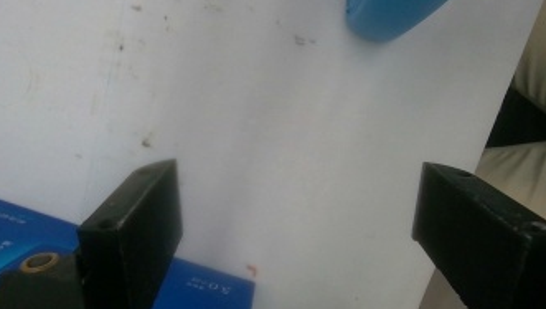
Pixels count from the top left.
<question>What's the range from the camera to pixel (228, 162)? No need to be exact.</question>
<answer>0.29m</answer>
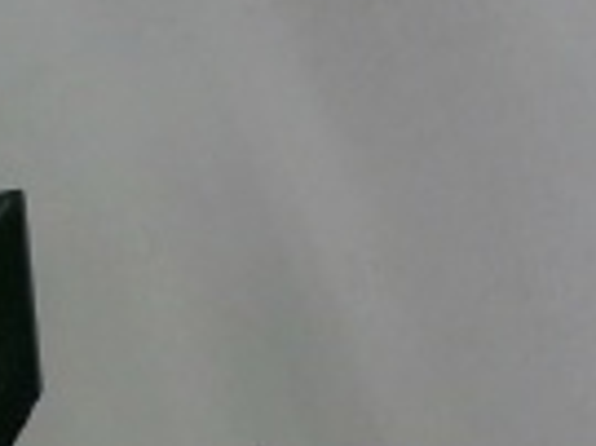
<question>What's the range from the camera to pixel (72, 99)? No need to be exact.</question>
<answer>0.24m</answer>
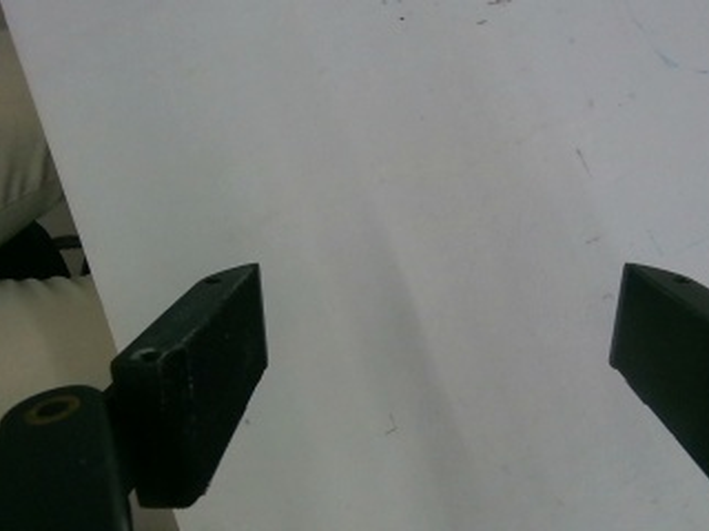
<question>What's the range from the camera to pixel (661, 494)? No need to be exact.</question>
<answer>0.20m</answer>
